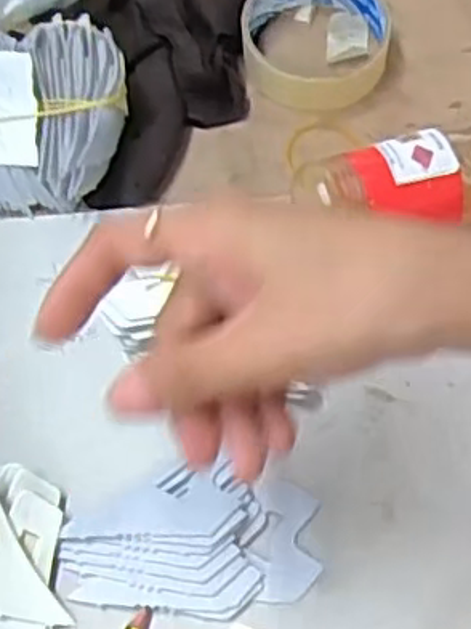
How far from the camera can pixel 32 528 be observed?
1.230 ft

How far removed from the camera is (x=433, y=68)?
0.537m

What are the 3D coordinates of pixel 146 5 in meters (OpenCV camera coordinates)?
(-0.047, -0.164, 0.513)

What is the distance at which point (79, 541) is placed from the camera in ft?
1.239

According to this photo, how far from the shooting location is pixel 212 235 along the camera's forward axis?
0.924ft

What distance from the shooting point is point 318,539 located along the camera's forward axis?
379 millimetres

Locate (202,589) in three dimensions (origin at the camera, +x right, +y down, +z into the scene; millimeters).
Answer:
(-14, 114, 364)

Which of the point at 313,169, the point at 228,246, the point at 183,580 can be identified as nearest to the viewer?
the point at 228,246

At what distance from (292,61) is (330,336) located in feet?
1.054

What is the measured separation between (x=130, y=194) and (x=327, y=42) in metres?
0.158

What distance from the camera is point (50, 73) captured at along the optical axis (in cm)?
47.0

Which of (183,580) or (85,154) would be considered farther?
(85,154)

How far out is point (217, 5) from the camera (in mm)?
514

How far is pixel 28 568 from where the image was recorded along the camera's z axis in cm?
36.6

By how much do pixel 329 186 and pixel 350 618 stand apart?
199 millimetres

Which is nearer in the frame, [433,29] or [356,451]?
[356,451]

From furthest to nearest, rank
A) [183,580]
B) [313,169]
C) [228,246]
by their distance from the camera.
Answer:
[313,169] → [183,580] → [228,246]

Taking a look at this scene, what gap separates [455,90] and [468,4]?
0.068 metres

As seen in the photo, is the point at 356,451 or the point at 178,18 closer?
the point at 356,451

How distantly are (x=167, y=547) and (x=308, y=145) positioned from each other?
0.244 meters

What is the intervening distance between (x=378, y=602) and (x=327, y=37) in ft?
1.105

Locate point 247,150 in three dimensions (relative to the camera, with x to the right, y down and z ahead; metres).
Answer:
(0.007, -0.088, 0.503)

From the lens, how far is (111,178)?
49.2cm
